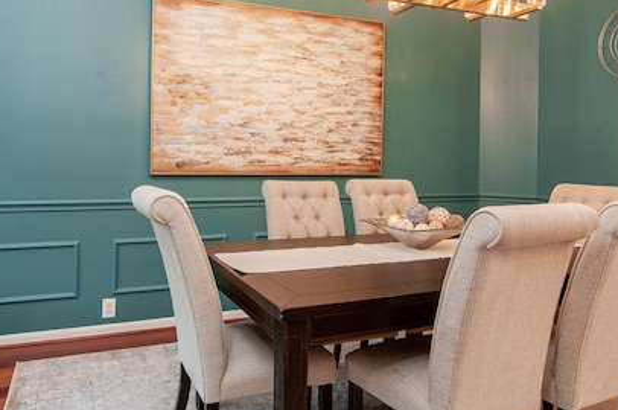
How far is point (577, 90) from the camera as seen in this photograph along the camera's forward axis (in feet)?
12.9

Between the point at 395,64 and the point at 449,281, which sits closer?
the point at 449,281

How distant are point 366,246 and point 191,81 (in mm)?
1662

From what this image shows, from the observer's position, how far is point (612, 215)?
1.58 meters

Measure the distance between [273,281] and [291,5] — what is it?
96.3 inches

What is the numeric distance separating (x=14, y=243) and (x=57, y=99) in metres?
0.87

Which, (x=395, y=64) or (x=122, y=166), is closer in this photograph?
(x=122, y=166)

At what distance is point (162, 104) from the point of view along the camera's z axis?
10.4 ft

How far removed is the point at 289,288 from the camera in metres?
1.61

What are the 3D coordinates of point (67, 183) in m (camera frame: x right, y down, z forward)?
(-1.46, -0.13, 3.04)

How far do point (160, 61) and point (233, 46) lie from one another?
50 cm

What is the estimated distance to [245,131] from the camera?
135 inches

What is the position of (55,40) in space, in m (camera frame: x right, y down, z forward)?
(-1.51, -0.98, 2.93)

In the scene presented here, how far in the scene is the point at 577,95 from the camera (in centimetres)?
392

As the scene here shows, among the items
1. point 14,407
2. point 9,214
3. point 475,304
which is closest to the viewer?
point 475,304

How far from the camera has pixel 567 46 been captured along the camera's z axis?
3.96m

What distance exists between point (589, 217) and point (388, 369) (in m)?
0.77

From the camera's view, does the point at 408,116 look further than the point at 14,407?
Yes

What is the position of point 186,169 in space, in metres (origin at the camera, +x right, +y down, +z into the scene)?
(-0.80, -0.23, 3.30)

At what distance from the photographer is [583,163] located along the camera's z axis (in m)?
3.94

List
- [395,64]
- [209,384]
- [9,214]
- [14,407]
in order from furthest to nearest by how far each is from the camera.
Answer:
[395,64]
[9,214]
[14,407]
[209,384]

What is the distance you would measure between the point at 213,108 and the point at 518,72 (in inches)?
102

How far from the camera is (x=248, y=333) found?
6.54ft
